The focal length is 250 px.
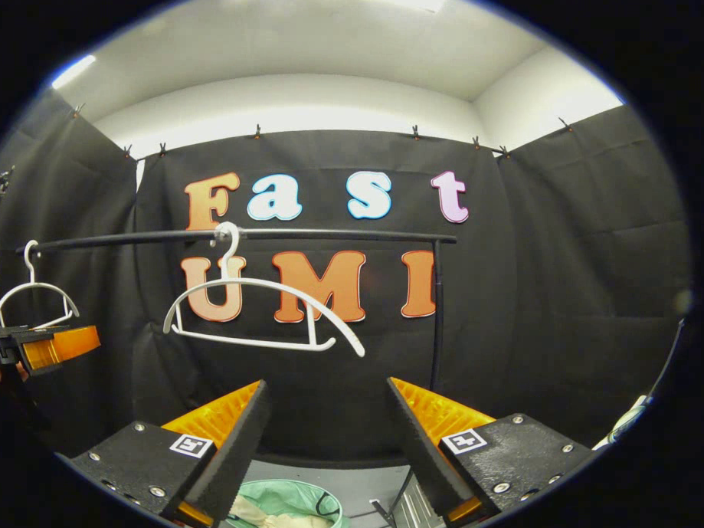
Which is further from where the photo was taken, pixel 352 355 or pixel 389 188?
pixel 389 188

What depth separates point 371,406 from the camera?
915 millimetres

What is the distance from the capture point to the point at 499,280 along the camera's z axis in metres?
1.097

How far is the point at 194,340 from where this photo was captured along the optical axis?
858 mm

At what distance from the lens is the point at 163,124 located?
906mm

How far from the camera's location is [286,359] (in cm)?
90.2

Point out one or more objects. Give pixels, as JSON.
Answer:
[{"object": "clothes", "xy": [283, 523]}, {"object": "hanger", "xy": [260, 315]}]

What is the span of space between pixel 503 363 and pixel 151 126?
258.1cm

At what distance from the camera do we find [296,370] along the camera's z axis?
900mm

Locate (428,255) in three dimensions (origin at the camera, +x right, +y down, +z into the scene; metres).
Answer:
(0.340, -0.044, 1.042)

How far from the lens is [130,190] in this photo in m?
0.852

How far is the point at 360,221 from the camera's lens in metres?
1.041

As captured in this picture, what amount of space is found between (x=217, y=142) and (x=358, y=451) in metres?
1.950

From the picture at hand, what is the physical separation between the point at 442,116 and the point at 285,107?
1.024 meters

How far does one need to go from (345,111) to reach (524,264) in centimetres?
138.6

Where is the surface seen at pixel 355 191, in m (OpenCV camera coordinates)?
(0.024, -0.373, 1.061)
